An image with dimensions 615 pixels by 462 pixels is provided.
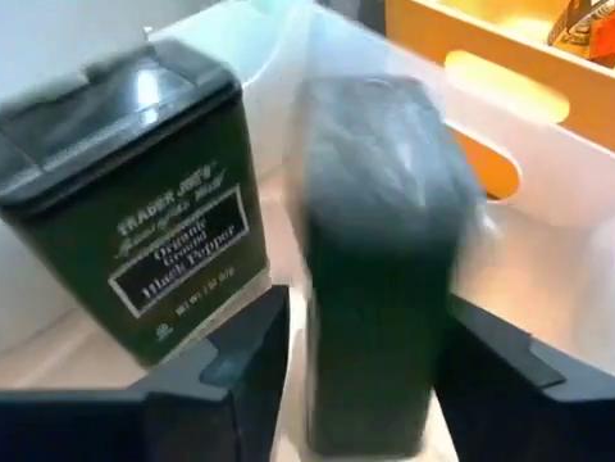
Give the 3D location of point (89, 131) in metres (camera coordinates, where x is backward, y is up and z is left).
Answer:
(-0.089, 0.021, 0.046)

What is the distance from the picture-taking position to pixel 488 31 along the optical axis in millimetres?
141

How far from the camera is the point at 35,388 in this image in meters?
0.148

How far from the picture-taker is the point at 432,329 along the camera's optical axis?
0.251ft

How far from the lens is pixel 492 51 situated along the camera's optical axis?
14.6cm

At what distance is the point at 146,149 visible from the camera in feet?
0.293

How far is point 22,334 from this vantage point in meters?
0.153

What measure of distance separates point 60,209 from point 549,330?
6.48 inches

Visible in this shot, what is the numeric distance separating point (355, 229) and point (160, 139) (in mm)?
50

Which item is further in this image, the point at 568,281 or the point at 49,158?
the point at 568,281

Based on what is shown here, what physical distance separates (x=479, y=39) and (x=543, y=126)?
4.1cm

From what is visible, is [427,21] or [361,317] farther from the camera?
[427,21]

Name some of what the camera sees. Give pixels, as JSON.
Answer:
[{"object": "clear bin", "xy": [579, 231]}]

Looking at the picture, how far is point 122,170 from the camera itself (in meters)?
0.088

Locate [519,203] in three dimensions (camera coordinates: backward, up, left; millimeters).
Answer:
(-186, 13, -97)

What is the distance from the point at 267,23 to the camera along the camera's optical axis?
20.5 centimetres

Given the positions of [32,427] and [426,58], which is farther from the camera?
[426,58]

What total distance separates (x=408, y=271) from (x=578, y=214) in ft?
0.456
